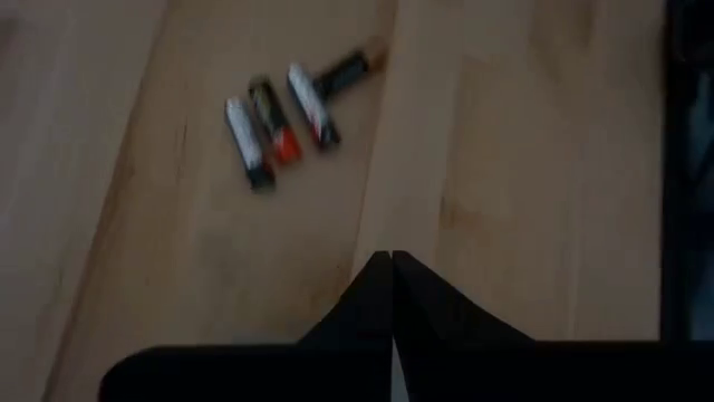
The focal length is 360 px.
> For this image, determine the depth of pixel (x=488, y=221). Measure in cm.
22.0
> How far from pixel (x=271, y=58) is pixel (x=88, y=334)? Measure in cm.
18.0
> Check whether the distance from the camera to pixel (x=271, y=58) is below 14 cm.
Nope.
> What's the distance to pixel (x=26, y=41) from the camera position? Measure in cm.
20.1
